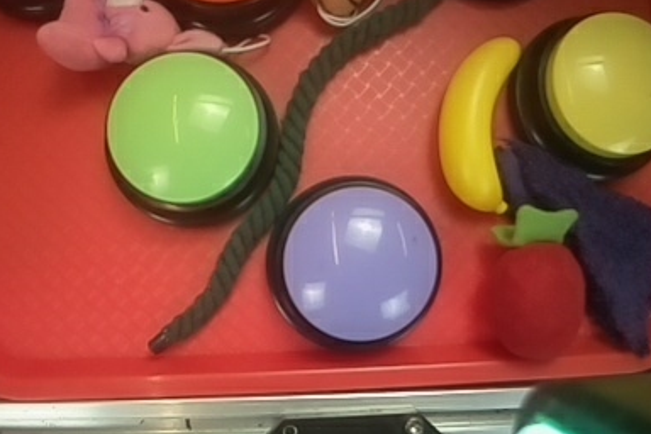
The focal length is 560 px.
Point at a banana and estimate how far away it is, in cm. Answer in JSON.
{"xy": [470, 122], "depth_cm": 27.1}
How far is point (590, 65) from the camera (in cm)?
25.7
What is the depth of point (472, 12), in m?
0.29
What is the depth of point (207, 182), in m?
0.26
